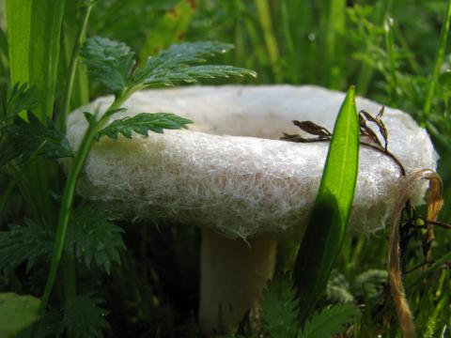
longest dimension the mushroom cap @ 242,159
7.9 centimeters
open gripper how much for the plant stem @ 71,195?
0.2 centimeters
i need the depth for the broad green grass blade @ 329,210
16.5 centimeters
